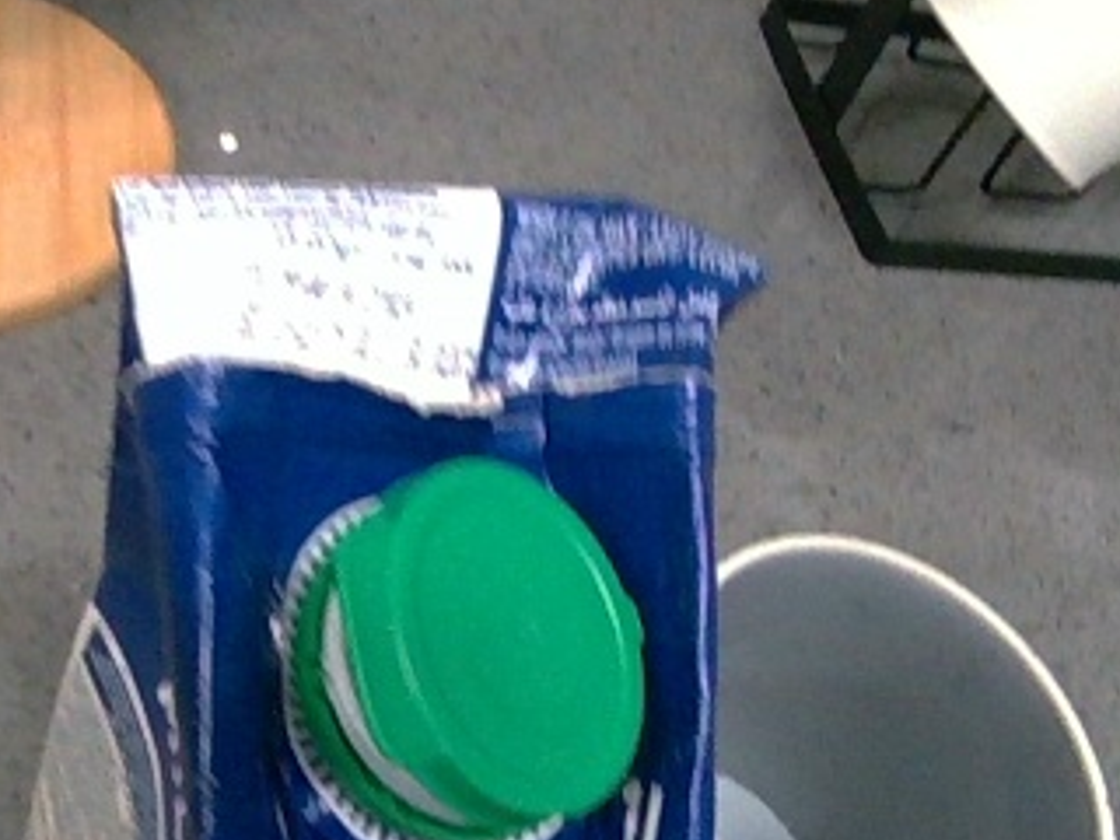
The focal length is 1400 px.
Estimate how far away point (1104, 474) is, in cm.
43.3
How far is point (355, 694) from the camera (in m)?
0.109
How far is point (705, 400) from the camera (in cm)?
13.2
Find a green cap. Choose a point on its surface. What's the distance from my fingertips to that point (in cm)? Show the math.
Where the fingertips would meet: pixel (530, 568), depth ≈ 10.2 cm
Green cap: pixel (467, 635), depth ≈ 10.8 cm
Ahead = object depth - fingertip depth = 10.8 - 10.2 = 0.6 cm
Right of the fingertips ≈ -0.4 cm
Down from the fingertips ≈ 0.7 cm
Total distance = √(ahead² + right² + down²) = √(0.6² + (-0.4)² + 0.7²) = 1.0 cm
